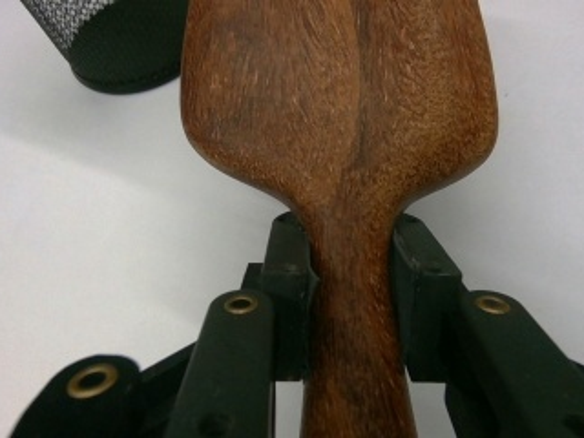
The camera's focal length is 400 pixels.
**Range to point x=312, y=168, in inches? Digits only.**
3.1

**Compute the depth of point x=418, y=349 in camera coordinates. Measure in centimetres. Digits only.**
6.9

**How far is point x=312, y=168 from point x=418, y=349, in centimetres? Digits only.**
3.9

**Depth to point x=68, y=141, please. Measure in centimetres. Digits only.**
20.4

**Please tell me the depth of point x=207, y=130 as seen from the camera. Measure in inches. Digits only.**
3.2

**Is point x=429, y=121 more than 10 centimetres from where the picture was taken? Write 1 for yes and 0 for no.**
0

